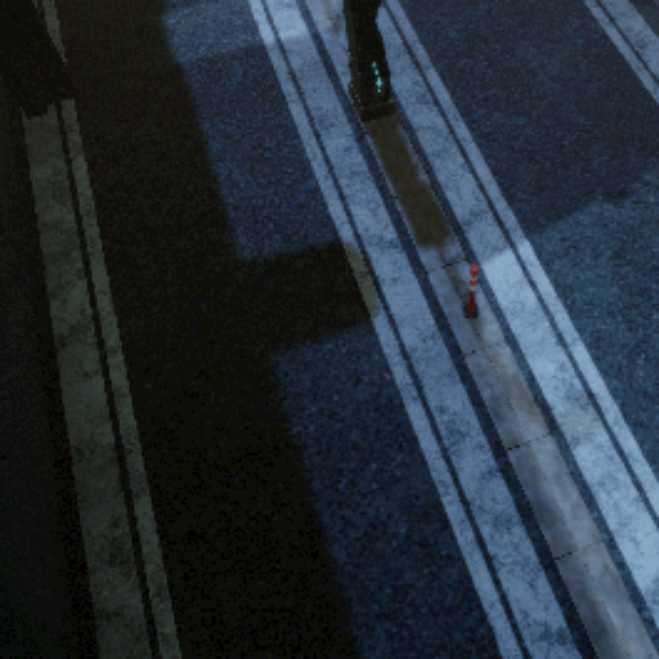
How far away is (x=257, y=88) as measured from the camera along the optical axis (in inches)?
462

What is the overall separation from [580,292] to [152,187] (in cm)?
574

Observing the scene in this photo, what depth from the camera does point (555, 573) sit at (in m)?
7.84

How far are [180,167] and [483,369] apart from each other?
16.5 ft

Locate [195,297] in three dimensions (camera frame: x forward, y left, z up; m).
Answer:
(10.00, 1.55, 0.41)

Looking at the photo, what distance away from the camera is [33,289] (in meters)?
10.3

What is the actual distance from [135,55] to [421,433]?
7.40 m

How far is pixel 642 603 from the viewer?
759 centimetres

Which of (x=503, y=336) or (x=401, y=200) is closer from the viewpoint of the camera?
(x=503, y=336)

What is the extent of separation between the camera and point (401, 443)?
873 centimetres

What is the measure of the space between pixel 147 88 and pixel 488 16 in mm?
5256

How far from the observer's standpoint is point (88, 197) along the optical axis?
36.1 feet

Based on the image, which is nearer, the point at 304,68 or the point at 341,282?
the point at 341,282

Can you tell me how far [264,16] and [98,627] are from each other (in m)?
8.94

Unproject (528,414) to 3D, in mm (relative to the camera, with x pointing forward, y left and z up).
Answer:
(8679, -2239, -934)

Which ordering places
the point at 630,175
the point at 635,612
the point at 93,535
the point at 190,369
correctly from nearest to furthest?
the point at 635,612
the point at 93,535
the point at 190,369
the point at 630,175

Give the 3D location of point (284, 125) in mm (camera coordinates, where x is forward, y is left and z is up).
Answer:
(11318, 570, 2881)

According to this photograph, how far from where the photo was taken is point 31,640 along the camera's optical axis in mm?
7118

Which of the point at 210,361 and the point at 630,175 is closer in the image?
the point at 210,361

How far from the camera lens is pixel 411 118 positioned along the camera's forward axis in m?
11.2

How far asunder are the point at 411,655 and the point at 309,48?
8.66 m

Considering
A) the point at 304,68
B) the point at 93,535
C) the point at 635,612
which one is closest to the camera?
the point at 635,612

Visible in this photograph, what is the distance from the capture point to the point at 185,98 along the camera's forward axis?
11770mm
